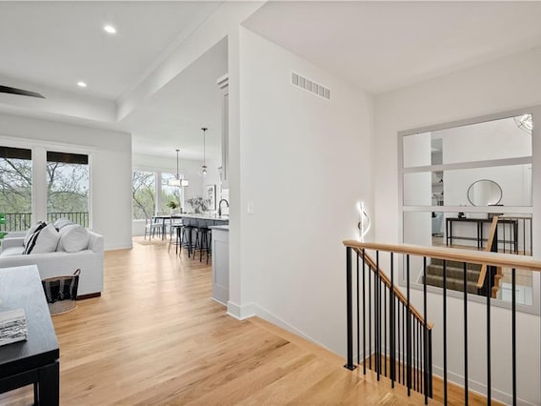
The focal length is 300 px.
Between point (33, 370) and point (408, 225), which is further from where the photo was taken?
point (408, 225)

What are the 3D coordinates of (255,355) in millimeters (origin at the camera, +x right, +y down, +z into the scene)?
(-105, 1125, 2198)

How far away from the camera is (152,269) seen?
517 centimetres

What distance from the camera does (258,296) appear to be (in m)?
3.01

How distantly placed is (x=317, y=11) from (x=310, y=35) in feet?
1.17

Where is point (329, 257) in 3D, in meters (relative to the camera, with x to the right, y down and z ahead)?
(0.78, 0.72, 3.91)

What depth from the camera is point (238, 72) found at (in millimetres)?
2903

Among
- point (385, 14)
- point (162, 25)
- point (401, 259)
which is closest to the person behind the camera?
point (385, 14)

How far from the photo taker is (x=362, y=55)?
3595 mm

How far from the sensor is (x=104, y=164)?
23.2 feet

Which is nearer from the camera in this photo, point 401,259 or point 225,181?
point 225,181

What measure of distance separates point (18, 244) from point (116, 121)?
2888 mm

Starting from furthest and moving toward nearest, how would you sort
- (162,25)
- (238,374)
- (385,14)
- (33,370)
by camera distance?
(162,25) > (385,14) > (238,374) > (33,370)

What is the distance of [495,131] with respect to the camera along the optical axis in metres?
3.75

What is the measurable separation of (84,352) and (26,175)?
5503mm

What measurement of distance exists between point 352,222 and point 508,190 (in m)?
1.98

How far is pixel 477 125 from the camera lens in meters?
3.89

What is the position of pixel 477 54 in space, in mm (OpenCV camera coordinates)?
(2547, -1818, 3547)

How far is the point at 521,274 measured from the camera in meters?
3.59

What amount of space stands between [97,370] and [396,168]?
4454mm

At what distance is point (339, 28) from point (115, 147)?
6.10 meters

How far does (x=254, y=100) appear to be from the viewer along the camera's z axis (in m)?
3.00

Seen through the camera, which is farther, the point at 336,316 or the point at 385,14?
the point at 336,316
